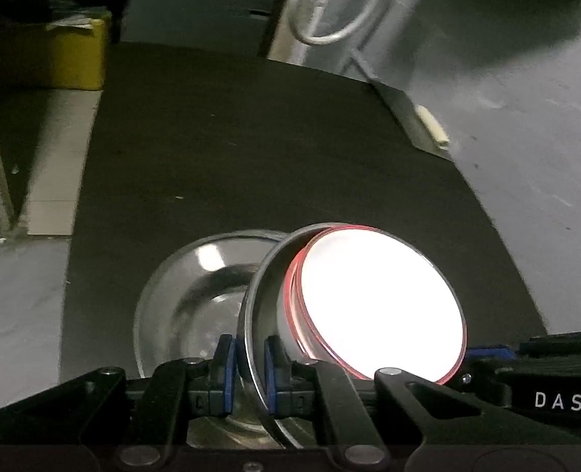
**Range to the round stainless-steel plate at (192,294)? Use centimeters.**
About 23.3 centimeters from the camera.

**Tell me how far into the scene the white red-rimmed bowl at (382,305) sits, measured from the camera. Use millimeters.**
Roughly 156 millimeters from the viewpoint.

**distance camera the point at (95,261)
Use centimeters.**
Somewhere near 24.3 centimeters.

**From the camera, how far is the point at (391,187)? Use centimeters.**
Maybe 42.8 centimeters.

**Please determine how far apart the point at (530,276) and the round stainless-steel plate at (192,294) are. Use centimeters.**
My estimate is 41.1 centimeters.

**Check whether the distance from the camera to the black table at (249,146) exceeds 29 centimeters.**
yes

